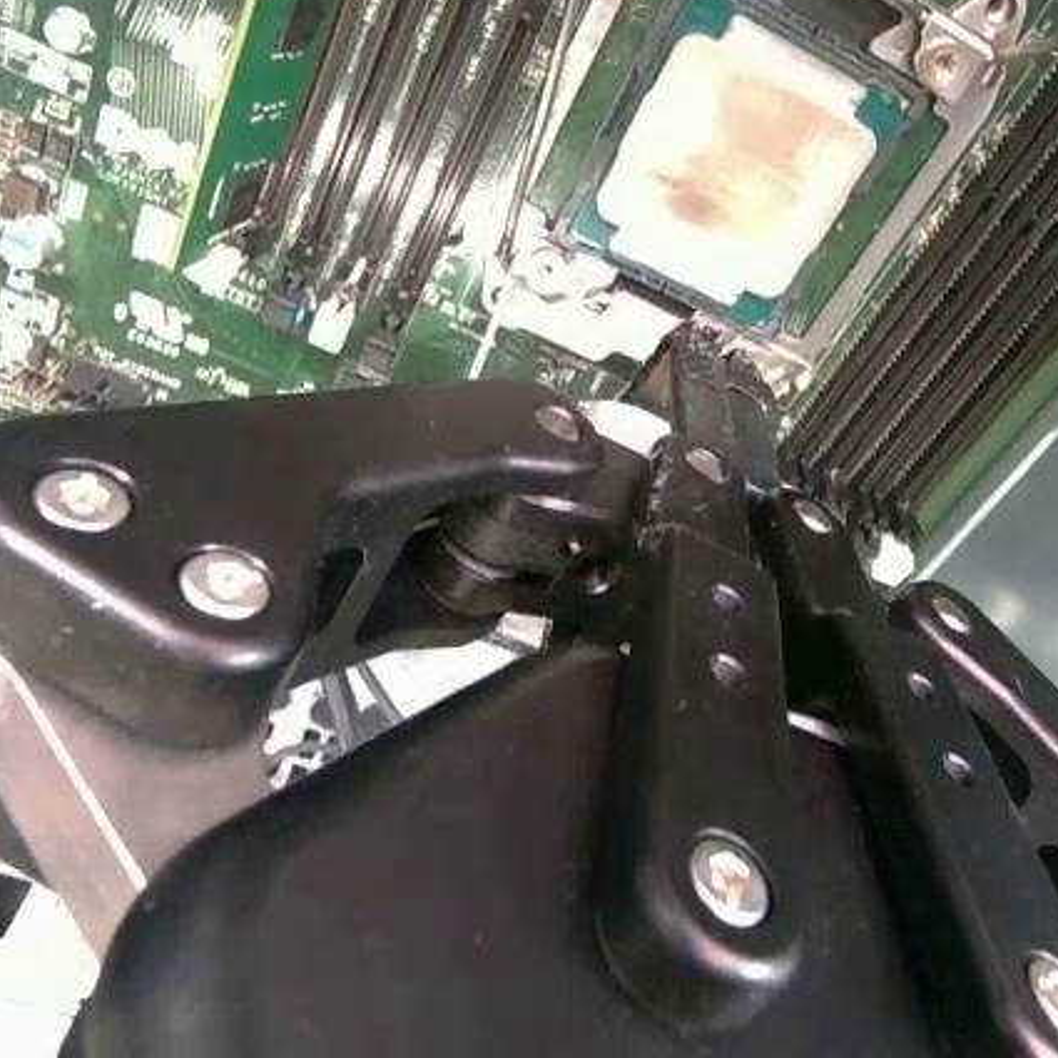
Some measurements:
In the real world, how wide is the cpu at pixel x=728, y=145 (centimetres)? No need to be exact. 5 centimetres.
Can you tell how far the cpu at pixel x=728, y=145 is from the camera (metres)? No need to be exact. 0.18 metres.
